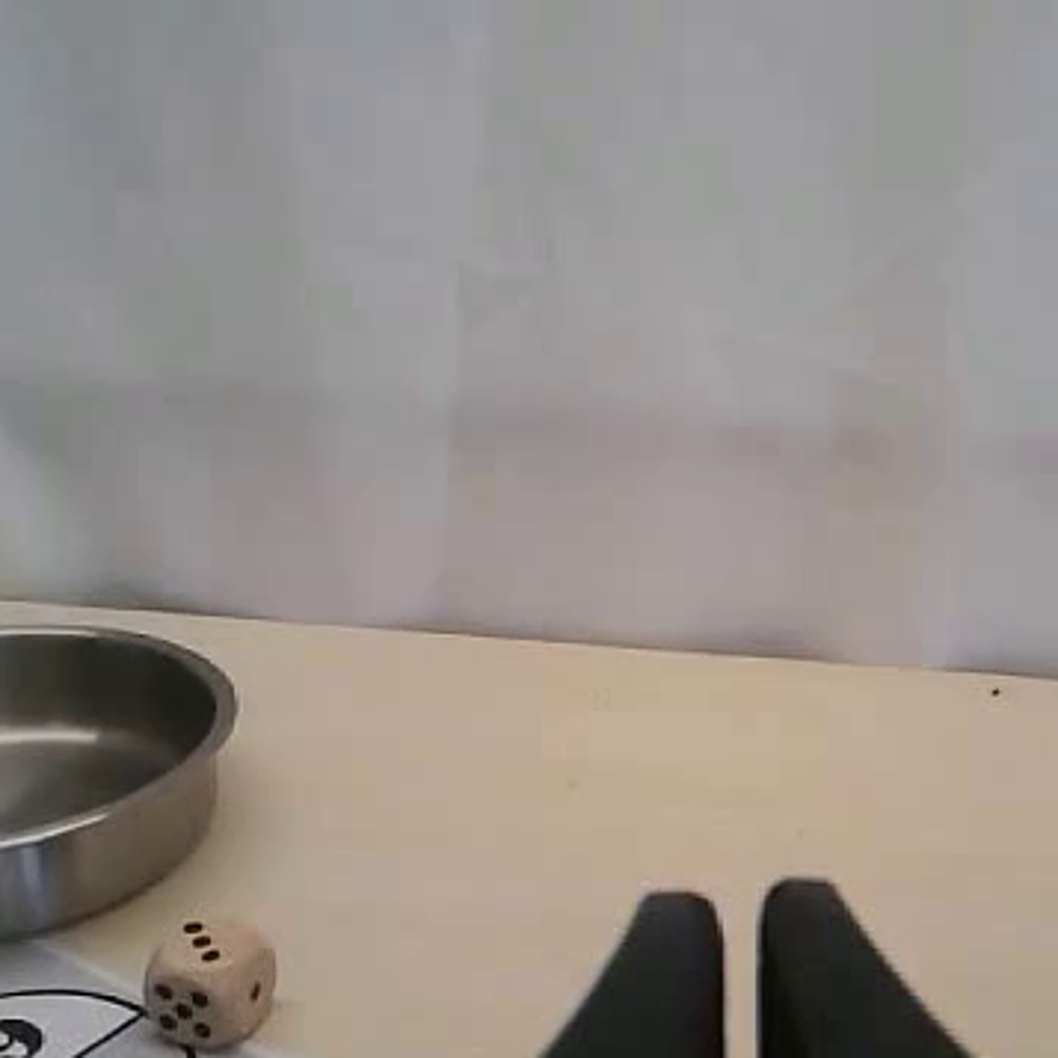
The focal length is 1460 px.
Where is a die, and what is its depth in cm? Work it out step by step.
Position in the image: (214, 964)
Edge pixels: (210, 920), (210, 1047)
Span in pixels = 1047 - 920 = 127 px
Real span ≈ 3.7 cm
Depth = focal length * real span / span in pixels = 1460 * 3.7 / 127 = 42.5 cm
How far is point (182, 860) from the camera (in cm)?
53.2
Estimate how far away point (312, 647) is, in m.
0.710
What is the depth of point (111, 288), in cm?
67.5
